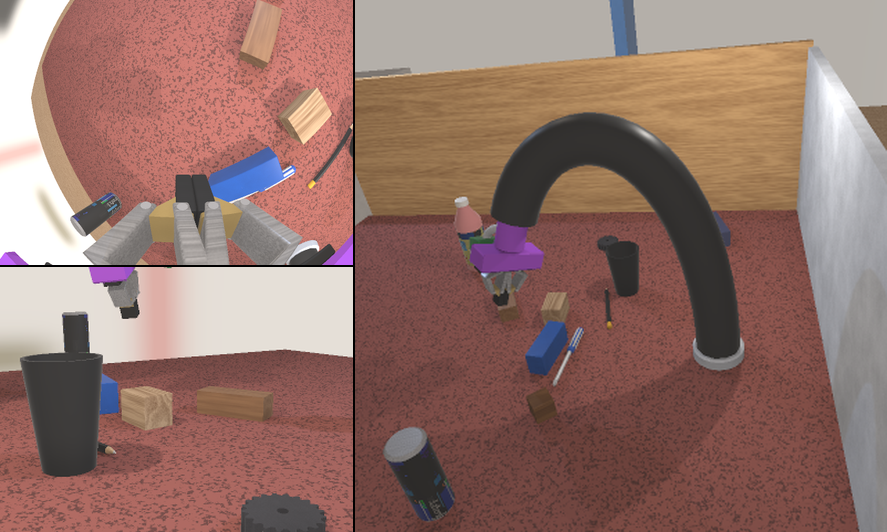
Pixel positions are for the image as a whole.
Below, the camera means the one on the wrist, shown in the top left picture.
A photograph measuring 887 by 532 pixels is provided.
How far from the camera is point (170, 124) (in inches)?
8.86

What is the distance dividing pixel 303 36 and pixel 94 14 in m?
0.484

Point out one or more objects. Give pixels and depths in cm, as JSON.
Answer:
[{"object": "can", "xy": [96, 214], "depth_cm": 23.7}, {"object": "block", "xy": [305, 115], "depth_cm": 11.5}, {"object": "pencil", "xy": [331, 158], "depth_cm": 12.5}]

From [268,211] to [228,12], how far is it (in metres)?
0.338

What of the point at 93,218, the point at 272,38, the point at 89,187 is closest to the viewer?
the point at 272,38

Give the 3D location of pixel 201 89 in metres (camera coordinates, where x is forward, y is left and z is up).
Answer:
(0.198, -0.037, 0.063)

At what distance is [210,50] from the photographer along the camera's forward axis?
0.182 m

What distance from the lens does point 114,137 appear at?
0.913 ft

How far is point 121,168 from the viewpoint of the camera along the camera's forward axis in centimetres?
28.6

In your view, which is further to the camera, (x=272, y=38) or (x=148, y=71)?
(x=148, y=71)

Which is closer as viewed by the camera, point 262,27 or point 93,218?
point 262,27

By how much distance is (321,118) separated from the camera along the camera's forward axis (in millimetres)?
106

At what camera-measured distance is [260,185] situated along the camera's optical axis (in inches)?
5.78

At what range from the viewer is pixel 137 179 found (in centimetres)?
27.5

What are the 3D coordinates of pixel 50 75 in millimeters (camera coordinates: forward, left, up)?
(388, 519, 237)

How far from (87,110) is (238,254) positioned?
0.501 m

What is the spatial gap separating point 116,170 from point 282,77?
1.167 ft

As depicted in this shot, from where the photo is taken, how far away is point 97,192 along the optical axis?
0.350 m
